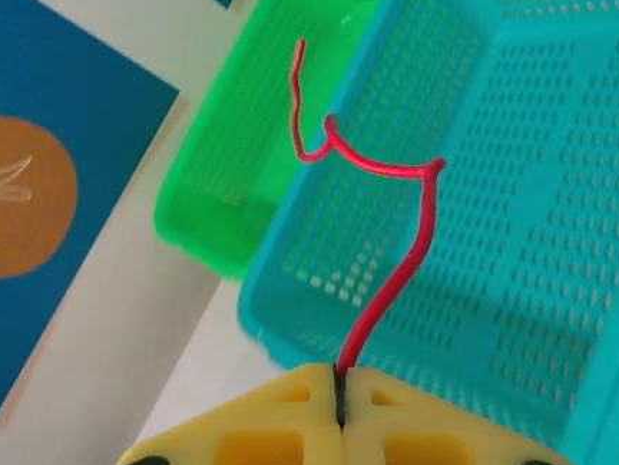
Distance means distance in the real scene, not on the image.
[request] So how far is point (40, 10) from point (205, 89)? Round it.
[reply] 7 inches
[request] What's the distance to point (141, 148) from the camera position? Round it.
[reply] 24 inches
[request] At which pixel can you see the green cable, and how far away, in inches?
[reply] not in frame
